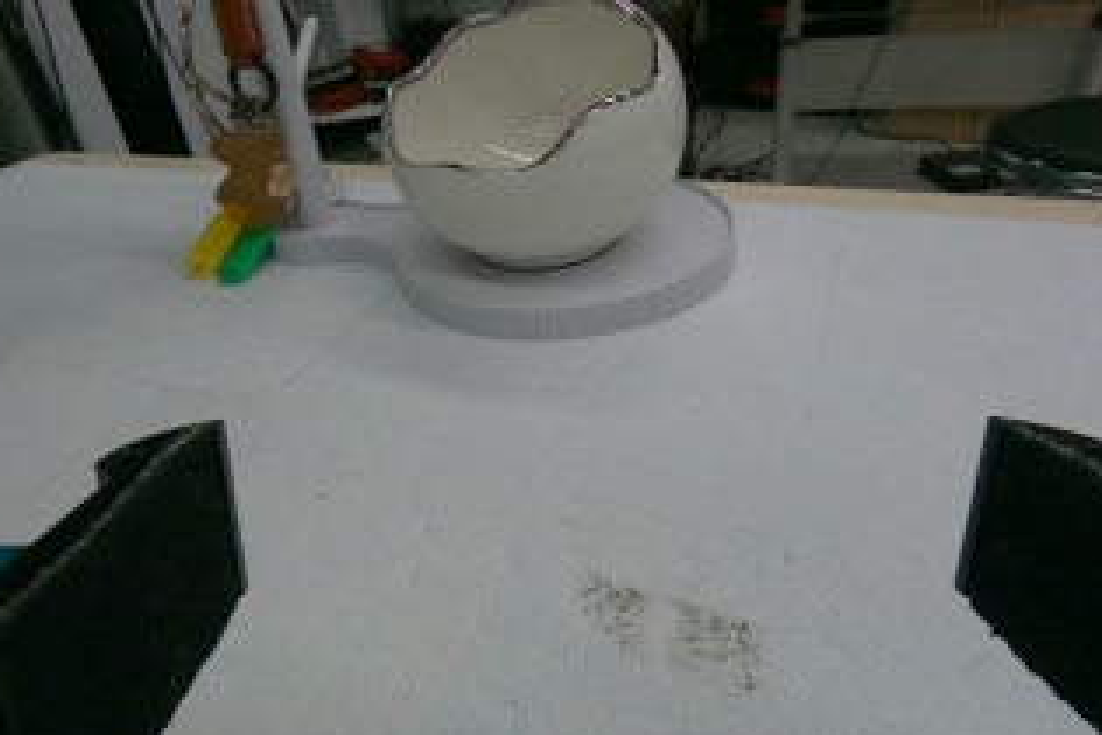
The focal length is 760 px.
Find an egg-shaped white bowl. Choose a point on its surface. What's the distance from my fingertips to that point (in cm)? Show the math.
Where the fingertips would meet: at (577, 463), depth ≈ 11.2 cm
Egg-shaped white bowl: at (537, 117), depth ≈ 38.2 cm
Ahead = object depth - fingertip depth = 38.2 - 11.2 = 27.0 cm
Right of the fingertips ≈ 0.1 cm
Down from the fingertips ≈ -15.8 cm
Straight-line distance = √(ahead² + right² + down²) = √(27.0² + 0.1² + (-15.8)²) = 31.3 cm
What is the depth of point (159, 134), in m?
1.413
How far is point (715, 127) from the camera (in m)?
2.482
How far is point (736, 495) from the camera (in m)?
0.238
